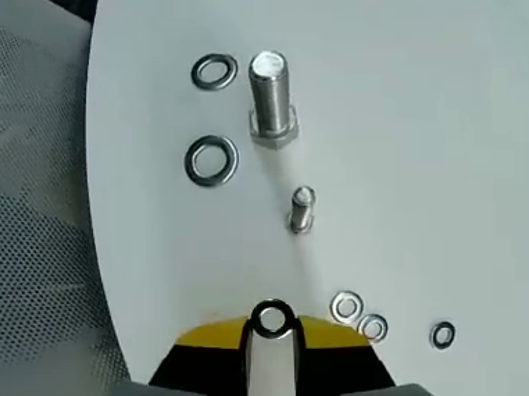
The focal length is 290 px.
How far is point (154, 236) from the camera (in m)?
0.182
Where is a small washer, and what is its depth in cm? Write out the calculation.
Pixel: (211, 141)
Edge pixels: (185, 161), (238, 161)
Size in pixels = 238 - 185 = 53 px
Actual size ≈ 3.6 cm
Depth = focal length · actual size / size in pixels = 290 · 3.6 / 53 = 19.7 cm
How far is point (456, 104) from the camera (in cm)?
19.0
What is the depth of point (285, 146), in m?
0.191
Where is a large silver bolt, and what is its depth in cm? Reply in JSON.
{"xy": [274, 117], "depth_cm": 16.3}
